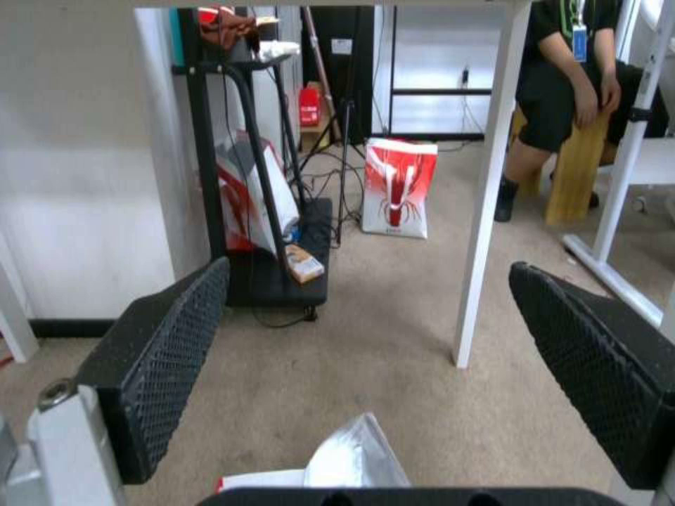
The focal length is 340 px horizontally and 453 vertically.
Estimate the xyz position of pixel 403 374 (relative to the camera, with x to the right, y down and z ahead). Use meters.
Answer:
(0.171, 0.238, 0.896)

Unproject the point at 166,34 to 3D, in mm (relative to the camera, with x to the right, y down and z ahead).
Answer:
(-451, -434, 882)

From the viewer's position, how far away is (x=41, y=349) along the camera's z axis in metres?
0.974

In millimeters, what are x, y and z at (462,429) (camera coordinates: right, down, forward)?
(277, 294, 761)

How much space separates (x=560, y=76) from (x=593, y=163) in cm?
38.1

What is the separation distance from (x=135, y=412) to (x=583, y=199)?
200.3cm

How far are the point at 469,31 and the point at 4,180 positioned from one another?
2.764 meters

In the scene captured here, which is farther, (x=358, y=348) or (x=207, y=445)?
(x=358, y=348)

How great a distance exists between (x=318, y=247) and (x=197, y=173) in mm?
448

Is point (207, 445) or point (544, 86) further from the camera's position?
point (544, 86)

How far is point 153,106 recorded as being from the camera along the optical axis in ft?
2.737

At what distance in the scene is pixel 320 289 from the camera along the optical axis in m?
1.065

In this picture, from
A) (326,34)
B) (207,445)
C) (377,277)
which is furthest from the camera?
(326,34)

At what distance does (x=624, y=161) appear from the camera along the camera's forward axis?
1116mm

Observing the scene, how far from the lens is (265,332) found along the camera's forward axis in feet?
3.354

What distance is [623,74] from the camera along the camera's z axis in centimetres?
145.4

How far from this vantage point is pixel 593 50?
4.891ft

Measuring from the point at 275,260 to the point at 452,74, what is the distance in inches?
85.44

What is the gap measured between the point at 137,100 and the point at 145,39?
112mm

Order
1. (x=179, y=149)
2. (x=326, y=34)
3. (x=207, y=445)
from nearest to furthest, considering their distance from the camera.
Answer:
(x=207, y=445) → (x=179, y=149) → (x=326, y=34)

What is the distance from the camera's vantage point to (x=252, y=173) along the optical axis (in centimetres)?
102.2

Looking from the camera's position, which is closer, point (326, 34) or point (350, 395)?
point (350, 395)

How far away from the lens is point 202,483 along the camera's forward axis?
2.234 feet
